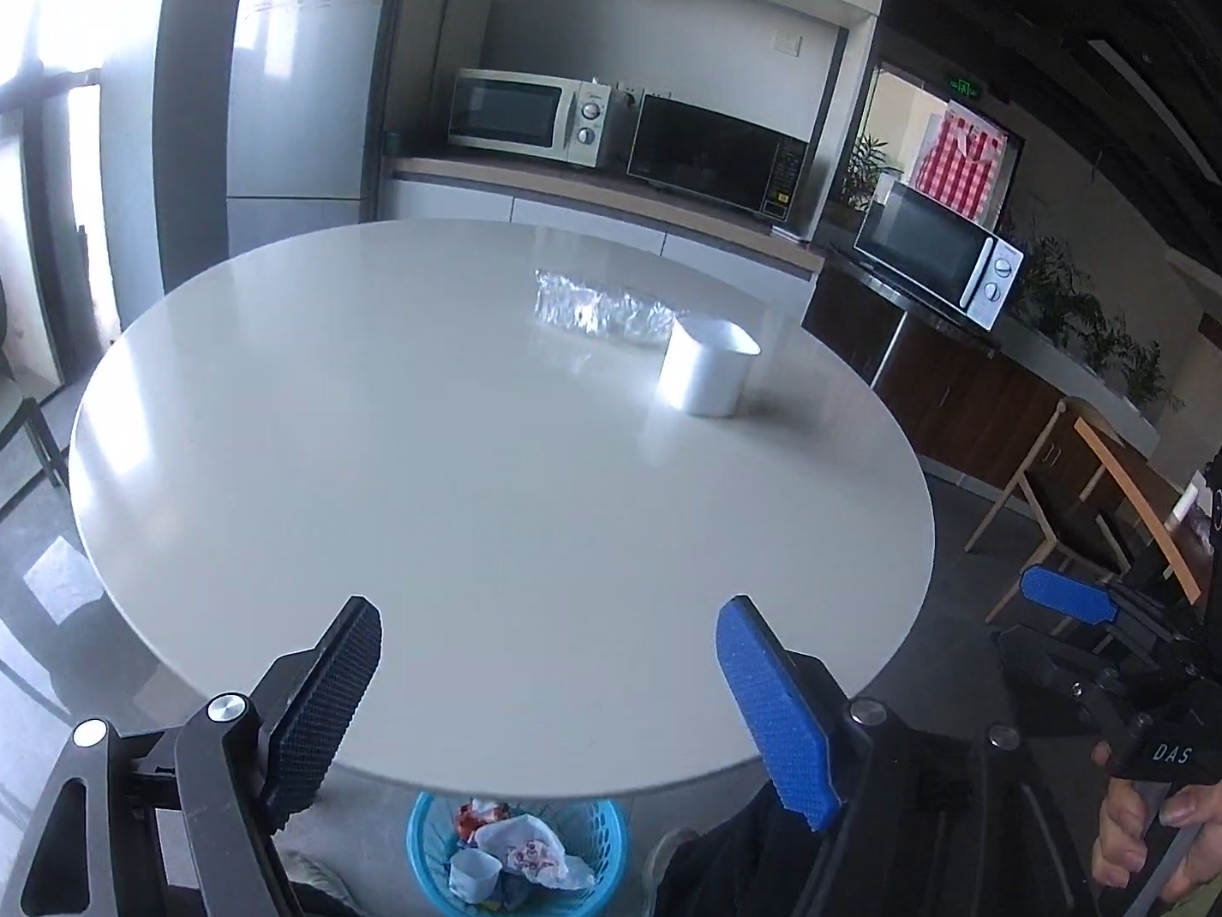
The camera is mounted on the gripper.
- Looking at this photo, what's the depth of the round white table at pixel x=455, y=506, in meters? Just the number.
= 0.271
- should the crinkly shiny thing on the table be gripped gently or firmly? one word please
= gently
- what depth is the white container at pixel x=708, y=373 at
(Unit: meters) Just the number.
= 0.357
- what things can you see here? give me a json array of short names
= ["round table", "white container", "crinkly shiny clear packaging", "microwaves", "fridge", "blue basket with rubbish", "wooden chair", "plants", "red and white checked cloth", "exit sign"]
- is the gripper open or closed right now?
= it's wide open
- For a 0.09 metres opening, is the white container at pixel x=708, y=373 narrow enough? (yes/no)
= yes
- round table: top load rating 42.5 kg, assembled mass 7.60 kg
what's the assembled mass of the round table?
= the round table's assembled mass is 7.60 kg.
